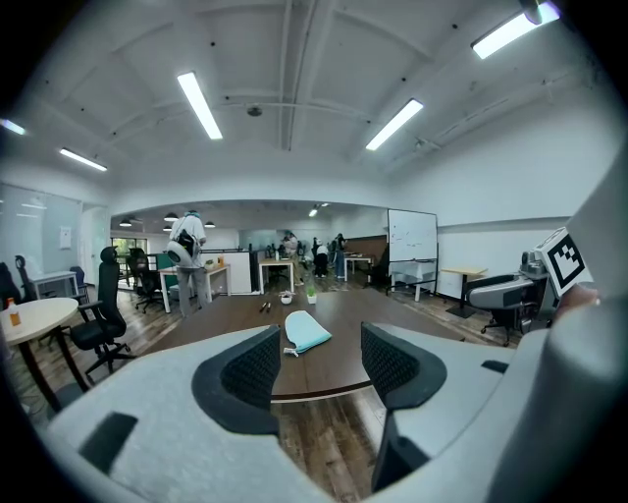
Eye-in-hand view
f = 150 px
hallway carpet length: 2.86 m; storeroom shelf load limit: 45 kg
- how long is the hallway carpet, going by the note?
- 2.86 m
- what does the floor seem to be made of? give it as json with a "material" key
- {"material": "wood or wood-look planks"}
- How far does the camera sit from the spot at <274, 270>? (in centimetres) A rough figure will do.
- approximately 449 centimetres
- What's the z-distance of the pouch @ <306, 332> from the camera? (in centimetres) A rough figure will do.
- approximately 54 centimetres
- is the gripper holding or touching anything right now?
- no, its fingers are open and there's nothing between them.
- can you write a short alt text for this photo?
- a robot gripper's view of a dark table in an open office, with people and desks in the background.
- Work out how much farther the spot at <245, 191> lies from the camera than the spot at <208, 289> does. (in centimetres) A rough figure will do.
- approximately 94 centimetres
